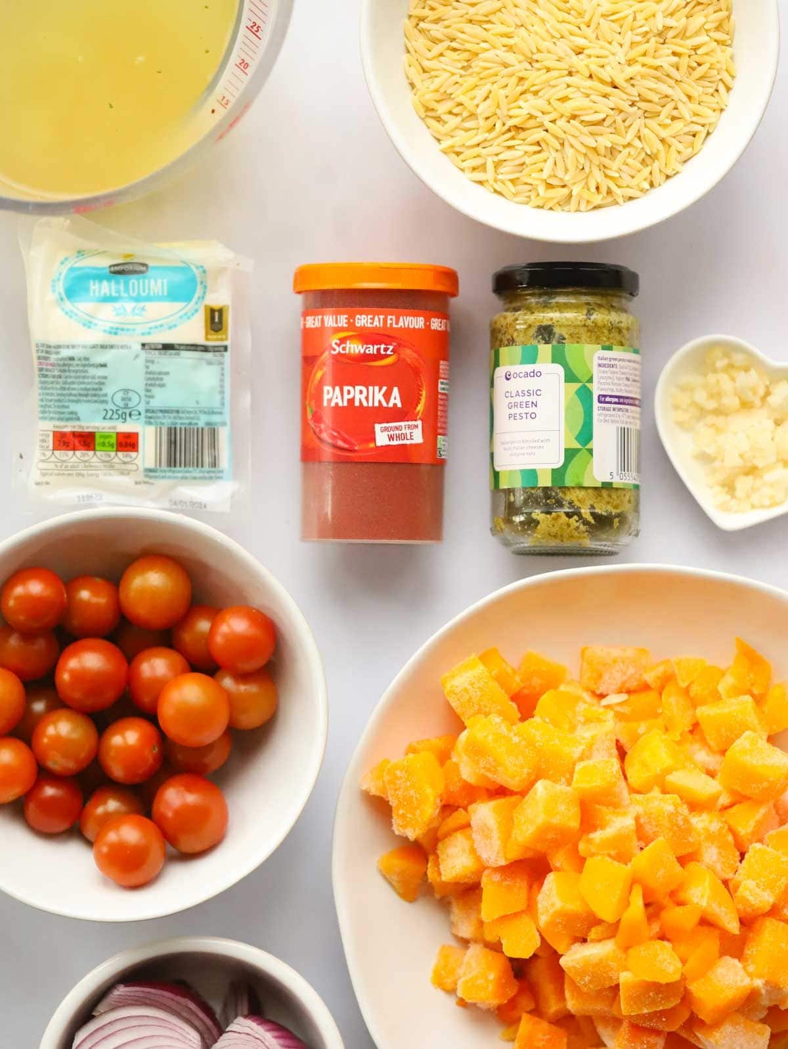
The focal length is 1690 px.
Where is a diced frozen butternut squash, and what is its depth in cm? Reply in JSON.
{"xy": [414, 793], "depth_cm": 68.5}
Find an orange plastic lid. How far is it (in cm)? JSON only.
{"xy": [375, 277], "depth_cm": 71.2}
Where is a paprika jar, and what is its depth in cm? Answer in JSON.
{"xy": [373, 401], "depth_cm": 71.6}
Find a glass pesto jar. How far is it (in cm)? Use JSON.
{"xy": [566, 409], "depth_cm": 71.1}
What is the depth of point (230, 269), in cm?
74.9
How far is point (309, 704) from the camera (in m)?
0.68
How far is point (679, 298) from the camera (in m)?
0.76
